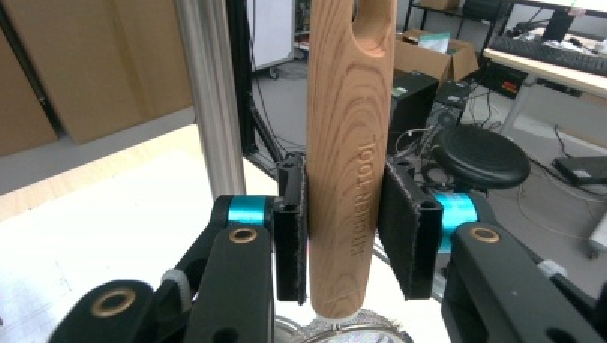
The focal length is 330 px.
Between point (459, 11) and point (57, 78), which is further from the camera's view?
point (459, 11)

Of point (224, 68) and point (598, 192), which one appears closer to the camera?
point (224, 68)

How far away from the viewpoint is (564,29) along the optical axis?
1.337 m

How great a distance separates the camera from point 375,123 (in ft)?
0.283

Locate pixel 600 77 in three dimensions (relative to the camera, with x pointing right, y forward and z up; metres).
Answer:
(1.038, 1.115, 0.330)

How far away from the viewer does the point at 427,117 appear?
1826 millimetres

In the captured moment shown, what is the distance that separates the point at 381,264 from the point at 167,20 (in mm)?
1847

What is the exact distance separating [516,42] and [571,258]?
92.7 centimetres

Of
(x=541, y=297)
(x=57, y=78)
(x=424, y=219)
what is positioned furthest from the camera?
(x=57, y=78)

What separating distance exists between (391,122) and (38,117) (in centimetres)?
178.8

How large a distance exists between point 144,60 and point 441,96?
1.606 metres

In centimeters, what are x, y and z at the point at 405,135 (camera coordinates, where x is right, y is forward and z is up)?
(53.2, 169.1, 18.8)

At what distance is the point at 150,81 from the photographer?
188.3cm

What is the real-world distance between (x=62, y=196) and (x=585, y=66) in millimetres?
1607

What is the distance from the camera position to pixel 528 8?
2.419m

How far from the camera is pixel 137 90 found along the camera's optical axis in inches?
72.90

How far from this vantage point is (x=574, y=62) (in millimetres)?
1183

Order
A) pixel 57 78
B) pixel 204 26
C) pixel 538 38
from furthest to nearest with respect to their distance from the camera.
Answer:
pixel 57 78
pixel 538 38
pixel 204 26

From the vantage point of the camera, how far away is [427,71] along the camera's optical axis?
2.357 metres

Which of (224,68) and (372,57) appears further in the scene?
(224,68)

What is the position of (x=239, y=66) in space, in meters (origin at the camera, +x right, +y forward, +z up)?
(-0.287, 1.456, 0.469)

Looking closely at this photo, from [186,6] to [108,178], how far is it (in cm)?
57.5

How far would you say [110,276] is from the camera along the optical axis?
446 millimetres
